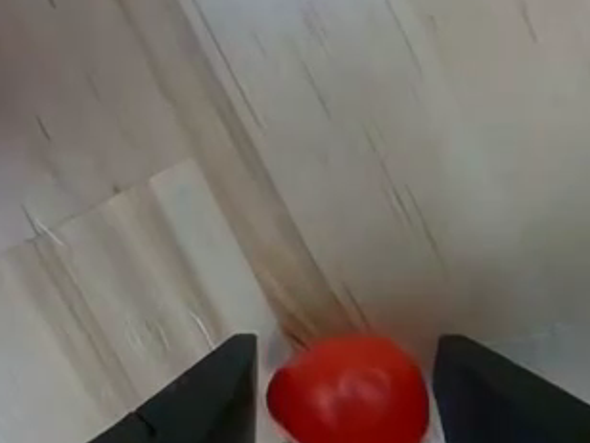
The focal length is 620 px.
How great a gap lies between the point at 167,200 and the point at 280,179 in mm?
20

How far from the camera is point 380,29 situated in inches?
3.99

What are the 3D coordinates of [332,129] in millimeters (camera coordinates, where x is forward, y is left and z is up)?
(104, -6, 15)

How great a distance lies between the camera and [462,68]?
0.330ft

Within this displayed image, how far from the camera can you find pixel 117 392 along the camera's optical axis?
11.3 cm

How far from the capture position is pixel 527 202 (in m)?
0.102

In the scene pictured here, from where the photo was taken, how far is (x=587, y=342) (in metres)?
0.103

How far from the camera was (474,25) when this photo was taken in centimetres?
10.0

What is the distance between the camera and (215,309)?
109mm

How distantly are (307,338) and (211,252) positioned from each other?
0.022 m

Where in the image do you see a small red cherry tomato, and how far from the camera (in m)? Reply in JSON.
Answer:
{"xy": [347, 409], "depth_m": 0.091}

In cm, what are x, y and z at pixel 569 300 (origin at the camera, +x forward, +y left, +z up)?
(10.3, -4.6, -1.3)

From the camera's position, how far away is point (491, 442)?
3.25 inches

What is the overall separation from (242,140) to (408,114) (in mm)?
28

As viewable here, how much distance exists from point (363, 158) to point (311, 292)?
0.024 metres
